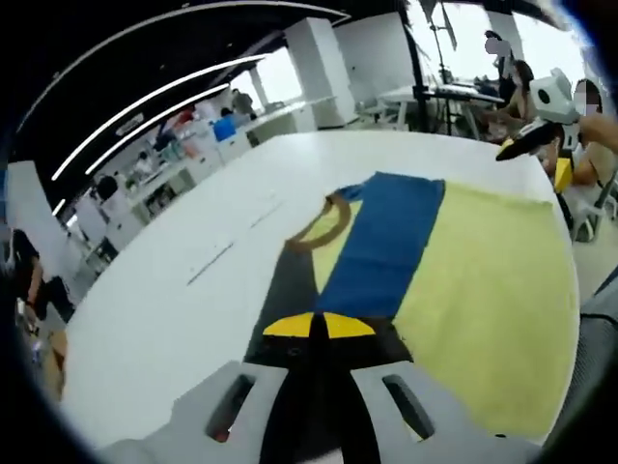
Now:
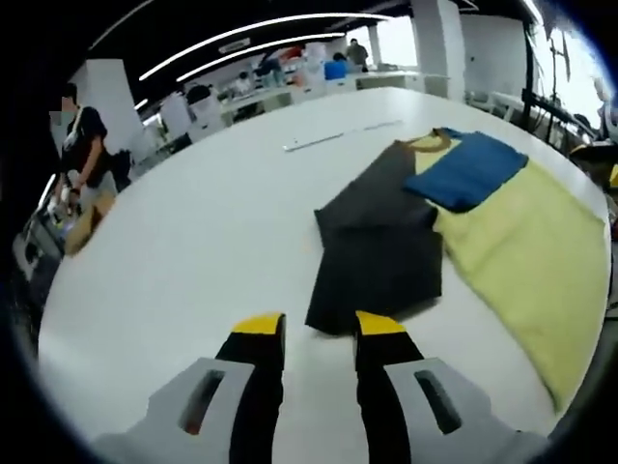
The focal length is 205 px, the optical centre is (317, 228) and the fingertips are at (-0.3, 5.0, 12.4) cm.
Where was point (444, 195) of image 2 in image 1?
[362, 309]
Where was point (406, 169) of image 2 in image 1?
[307, 288]
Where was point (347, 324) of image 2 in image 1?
out of view
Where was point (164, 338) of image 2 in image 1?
out of view
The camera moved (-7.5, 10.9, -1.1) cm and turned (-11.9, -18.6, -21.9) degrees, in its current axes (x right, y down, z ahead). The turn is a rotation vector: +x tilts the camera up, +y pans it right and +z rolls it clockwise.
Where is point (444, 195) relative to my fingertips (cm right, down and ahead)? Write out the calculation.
Same point in image 1: (362, 309)
Lens distortion: too large to triangulate
Depth by eye ~ 20.2 cm
Right of the camera ~ 14.7 cm
Down from the camera ~ -3.8 cm
From the fingertips = (right, down, depth) - fingertips = (14.7, -3.8, 20.2) - (-0.3, 5.0, 12.4) = (15.0, -8.8, 7.8) cm
Between the fingers? no
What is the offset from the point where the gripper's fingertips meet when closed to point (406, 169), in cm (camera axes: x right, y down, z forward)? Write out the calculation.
Same point in image 1: (307, 288)
Lens distortion: too large to triangulate
Depth by eye ~ 25.8 cm
Right of the camera ~ 12.3 cm
Down from the camera ~ -8.2 cm
From the fingertips = (right, down, depth) - fingertips = (12.3, -8.2, 25.8) - (-0.3, 5.0, 12.4) = (12.6, -13.2, 13.4) cm
Between the fingers? no
